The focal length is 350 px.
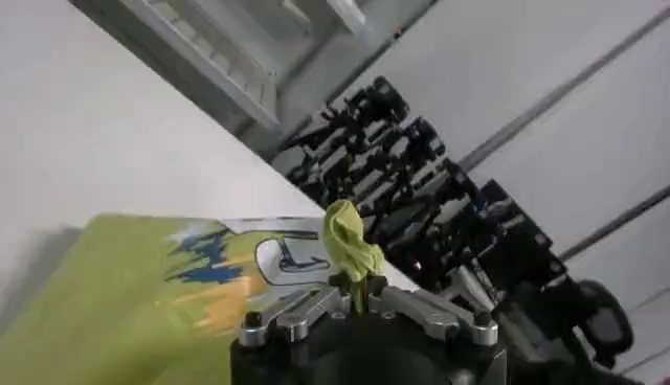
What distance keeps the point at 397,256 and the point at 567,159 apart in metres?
1.300

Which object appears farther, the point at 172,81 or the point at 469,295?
the point at 469,295

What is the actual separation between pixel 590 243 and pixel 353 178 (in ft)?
6.589

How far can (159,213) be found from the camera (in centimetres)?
30.7

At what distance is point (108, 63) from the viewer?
1.314 feet

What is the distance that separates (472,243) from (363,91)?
32.29 inches

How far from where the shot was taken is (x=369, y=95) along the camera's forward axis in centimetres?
123.3

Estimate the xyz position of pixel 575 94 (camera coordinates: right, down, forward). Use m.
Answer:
(1.264, -0.541, 1.810)

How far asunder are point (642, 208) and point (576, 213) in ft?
1.351

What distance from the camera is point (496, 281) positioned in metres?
1.901

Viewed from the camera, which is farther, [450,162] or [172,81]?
[450,162]

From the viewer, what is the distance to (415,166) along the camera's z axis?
54.39 inches

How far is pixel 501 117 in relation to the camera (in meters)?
1.841

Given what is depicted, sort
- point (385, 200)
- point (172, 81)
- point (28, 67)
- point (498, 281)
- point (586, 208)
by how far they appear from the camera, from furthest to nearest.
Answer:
point (586, 208), point (498, 281), point (385, 200), point (172, 81), point (28, 67)

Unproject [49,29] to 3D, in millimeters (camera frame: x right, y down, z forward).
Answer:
(-295, -172, 354)

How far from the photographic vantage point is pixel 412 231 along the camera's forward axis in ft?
5.053

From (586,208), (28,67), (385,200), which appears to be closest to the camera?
(28,67)

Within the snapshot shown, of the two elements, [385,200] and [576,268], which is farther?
[576,268]

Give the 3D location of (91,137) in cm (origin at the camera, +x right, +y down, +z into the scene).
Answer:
(-21.6, -5.3, 30.3)

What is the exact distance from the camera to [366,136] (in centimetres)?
120.3

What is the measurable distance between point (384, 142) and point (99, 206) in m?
1.088

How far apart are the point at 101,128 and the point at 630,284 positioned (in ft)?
11.394

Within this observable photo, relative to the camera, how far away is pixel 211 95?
4.080 feet
